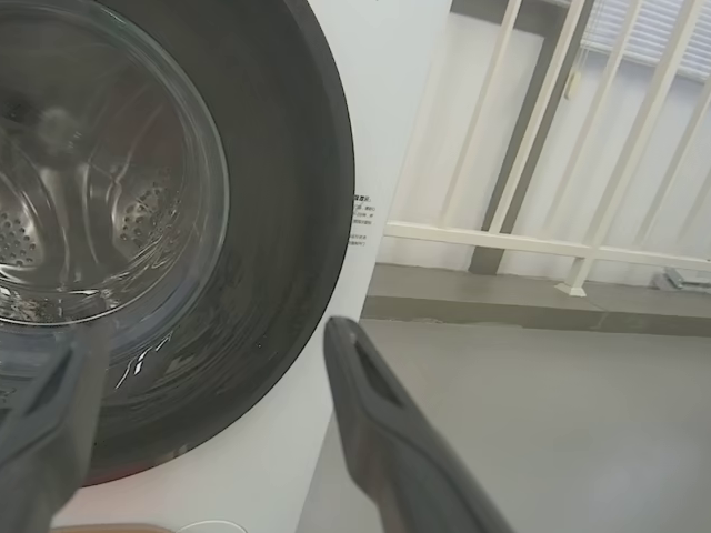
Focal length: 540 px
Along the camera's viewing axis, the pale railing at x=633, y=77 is 1.83 metres out.
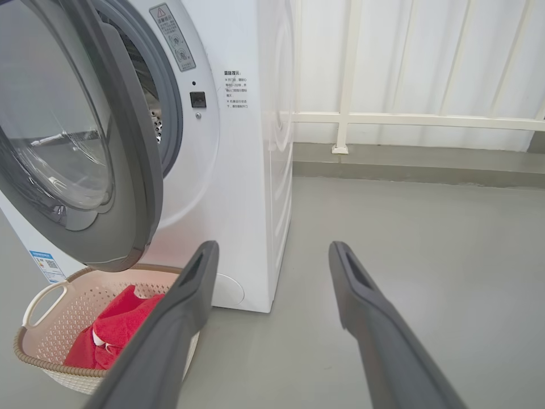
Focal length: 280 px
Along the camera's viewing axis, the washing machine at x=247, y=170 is 0.44 metres out.
